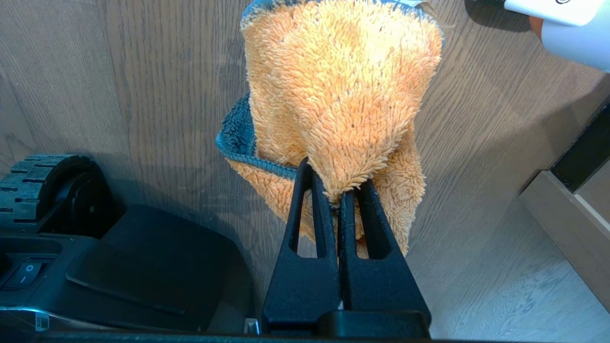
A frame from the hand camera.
Q1. Which object, the point at x=43, y=186 or the point at x=427, y=212, has more distance to the camera? Answer in JSON.
A1. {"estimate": "point at x=427, y=212"}

Q2. Could you estimate how far the point at x=507, y=309 is from the camera (inches)? Answer in JSON.
A2. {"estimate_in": 26.5}

Q3. So how far away from us is the point at x=255, y=174 in this picture (inches)? Answer in JSON.
A3. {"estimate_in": 5.6}

Q4. Guess how far the point at x=45, y=157 is from the lens. (Unit: inches) Answer in JSON.
A4. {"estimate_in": 15.0}

Q5. Say the depth of the point at x=518, y=100. (Unit: inches) Answer in JSON.
A5. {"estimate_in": 14.7}

Q6. For this image, determine the depth of the point at x=428, y=113. (Unit: inches) Answer in JSON.
A6. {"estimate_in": 15.2}

Q7. Can you estimate how far the point at x=507, y=309 is from the point at x=45, y=157 (inches)? Answer in JSON.
A7. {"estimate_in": 34.7}

